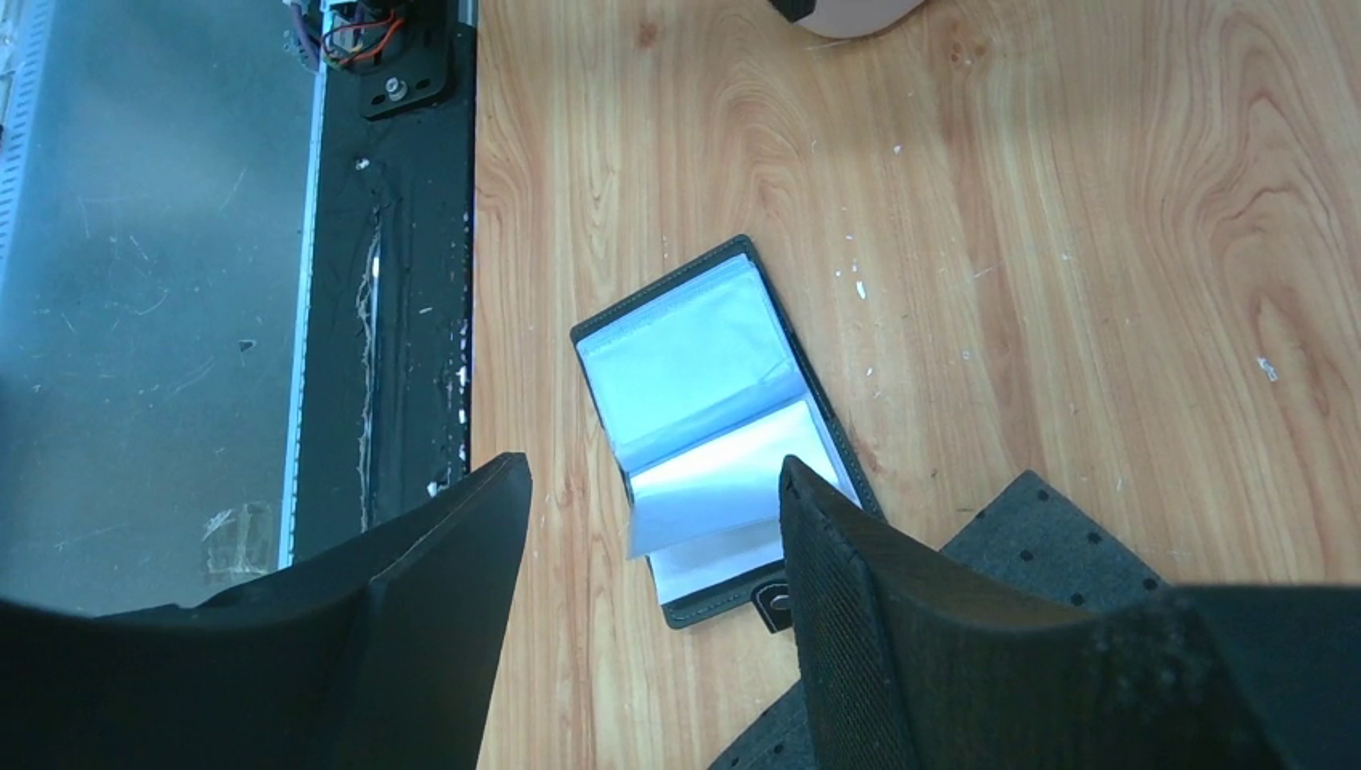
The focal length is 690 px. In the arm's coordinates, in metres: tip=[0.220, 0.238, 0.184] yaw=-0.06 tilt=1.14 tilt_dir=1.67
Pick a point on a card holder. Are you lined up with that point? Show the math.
Card holder: pixel (702, 380)
Where the gripper would land, going straight down: (784, 516)
Offset right in the picture ≈ -0.034 m
Offset up in the picture ≈ 0.061 m
Picture right, in the arm's axes = (cos(yaw), sin(yaw)) = (cos(-0.06), sin(-0.06)) = (0.998, -0.060)
Picture up, in the arm's axes = (-sin(yaw), cos(yaw)) = (0.060, 0.998)
Move = offset right × picture right + offset up × picture up = -0.034 × (0.998, -0.060) + 0.061 × (0.060, 0.998) = (-0.030, 0.063) m
Goal = tip + move = (0.220, 0.238) + (-0.030, 0.063) = (0.190, 0.301) m
Length of the move = √((-0.030)² + 0.063²) = 0.070 m
Lined up (within 0.02 m)? 0.070 ≥ 0.02, so no
